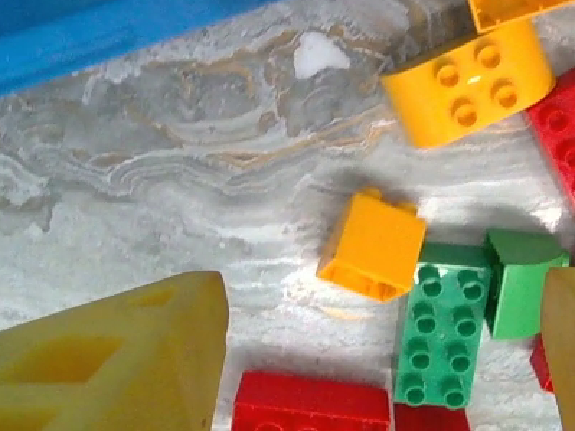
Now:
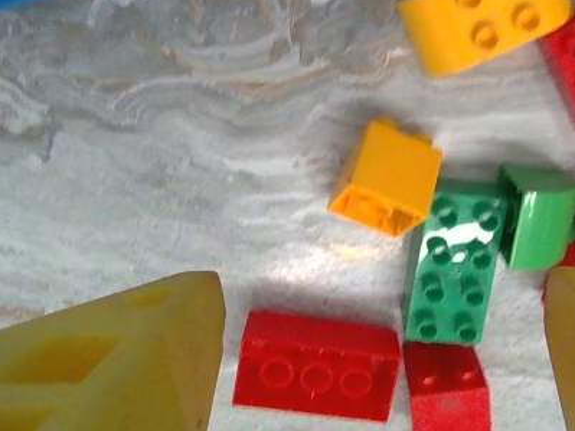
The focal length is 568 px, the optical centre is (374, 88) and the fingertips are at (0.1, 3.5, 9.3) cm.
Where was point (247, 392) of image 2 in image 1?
out of view
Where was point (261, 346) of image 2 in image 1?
[253, 409]
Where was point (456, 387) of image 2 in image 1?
out of view
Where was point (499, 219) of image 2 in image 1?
[483, 288]
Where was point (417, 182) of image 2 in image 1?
[402, 250]
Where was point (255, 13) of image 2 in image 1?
[242, 88]
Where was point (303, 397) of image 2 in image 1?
out of view
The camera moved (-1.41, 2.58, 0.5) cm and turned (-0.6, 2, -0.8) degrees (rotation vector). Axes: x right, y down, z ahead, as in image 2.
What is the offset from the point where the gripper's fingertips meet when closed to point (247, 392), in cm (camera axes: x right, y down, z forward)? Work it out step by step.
In image 1: out of view, so can't triangulate
Depth ≈ 22.5 cm
Right of the camera ≈ -5.1 cm
Down from the camera ≈ 12.2 cm
From the fingertips = (right, down, depth) - fingertips = (-5.1, 12.2, 22.5) - (0.1, 3.5, 9.3) = (-5.2, 8.7, 13.2) cm
Would the fingertips close on that exact spot? no
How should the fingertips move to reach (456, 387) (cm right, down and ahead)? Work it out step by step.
In image 1: out of view, so can't triangulate
Depth ≈ 22.0 cm
Right of the camera = (x - centre x) × depth / focal length = (456 - 374) × 22.0 / 568 = 3.2 cm
Down from the camera = (y - centre y) × depth / focal length = (387 - 88) × 22.0 / 568 = 11.6 cm
From the fingertips = (right, down, depth) - fingertips = (3.2, 11.6, 22.0) - (0.1, 3.5, 9.3) = (3.1, 8.1, 12.7) cm
Would the fingertips close on that exact spot? no
